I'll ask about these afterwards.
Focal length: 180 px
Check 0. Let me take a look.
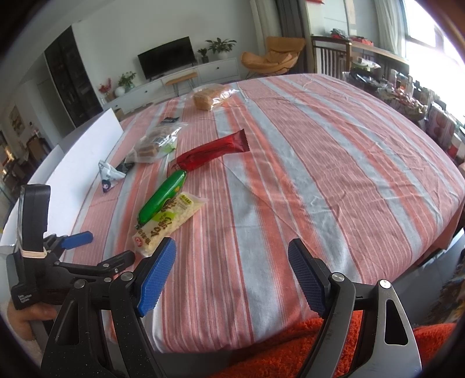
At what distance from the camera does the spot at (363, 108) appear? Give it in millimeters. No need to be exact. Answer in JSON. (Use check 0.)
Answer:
{"result_mm": 334}
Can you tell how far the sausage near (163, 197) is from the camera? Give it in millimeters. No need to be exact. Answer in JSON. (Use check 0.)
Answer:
{"result_mm": 222}
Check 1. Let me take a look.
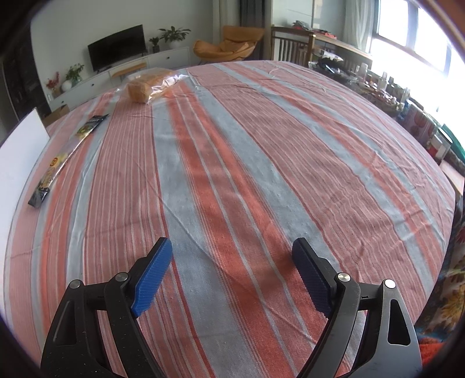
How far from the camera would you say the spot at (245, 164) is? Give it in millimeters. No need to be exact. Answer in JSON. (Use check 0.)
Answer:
{"result_mm": 259}
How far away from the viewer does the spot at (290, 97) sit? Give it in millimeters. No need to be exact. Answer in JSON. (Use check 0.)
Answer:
{"result_mm": 412}
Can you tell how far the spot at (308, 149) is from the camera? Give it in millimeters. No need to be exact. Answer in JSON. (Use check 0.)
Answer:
{"result_mm": 257}
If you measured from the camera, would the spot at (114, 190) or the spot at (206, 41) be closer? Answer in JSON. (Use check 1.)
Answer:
{"result": "spot at (114, 190)"}
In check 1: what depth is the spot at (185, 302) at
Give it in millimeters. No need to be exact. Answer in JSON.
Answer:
{"result_mm": 105}
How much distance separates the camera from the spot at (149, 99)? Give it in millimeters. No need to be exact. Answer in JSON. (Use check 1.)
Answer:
{"result_mm": 294}
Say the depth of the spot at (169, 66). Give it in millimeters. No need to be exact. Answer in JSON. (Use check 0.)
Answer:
{"result_mm": 2224}
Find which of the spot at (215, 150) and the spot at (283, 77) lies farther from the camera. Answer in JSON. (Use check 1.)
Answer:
{"result": "spot at (283, 77)"}
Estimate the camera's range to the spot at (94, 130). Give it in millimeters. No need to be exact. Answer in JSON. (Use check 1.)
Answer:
{"result_mm": 262}
